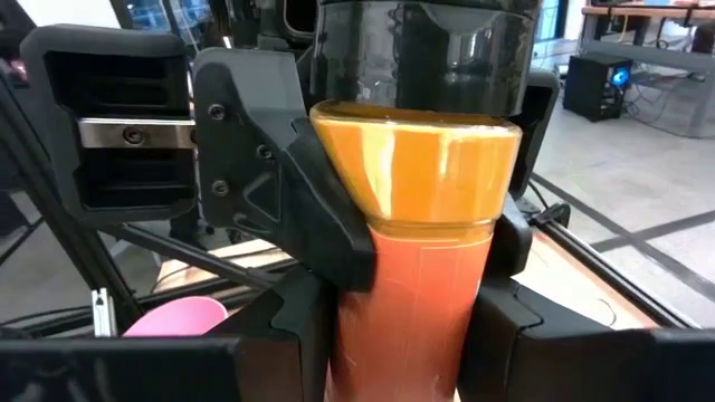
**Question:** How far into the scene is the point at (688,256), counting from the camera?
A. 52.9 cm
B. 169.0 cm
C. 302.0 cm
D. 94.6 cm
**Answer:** B

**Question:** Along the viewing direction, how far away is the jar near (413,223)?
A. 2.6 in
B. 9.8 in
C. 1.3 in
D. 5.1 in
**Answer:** A

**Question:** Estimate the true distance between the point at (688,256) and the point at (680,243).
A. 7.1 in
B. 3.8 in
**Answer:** B

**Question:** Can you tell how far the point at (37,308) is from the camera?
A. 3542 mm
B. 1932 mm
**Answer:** B

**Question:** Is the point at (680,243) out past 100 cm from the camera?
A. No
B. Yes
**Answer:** B

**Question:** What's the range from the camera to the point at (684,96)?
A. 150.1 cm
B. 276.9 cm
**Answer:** B

